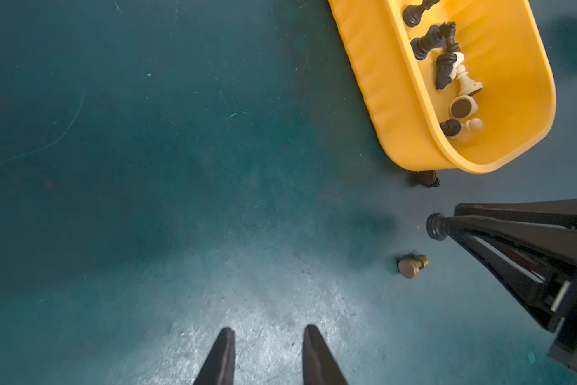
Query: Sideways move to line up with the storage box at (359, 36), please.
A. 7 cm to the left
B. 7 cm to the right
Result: B.
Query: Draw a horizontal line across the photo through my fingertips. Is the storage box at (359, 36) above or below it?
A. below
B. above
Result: B.
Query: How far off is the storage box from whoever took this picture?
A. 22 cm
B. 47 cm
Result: A.
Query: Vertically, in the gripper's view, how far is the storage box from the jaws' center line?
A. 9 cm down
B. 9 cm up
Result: B.
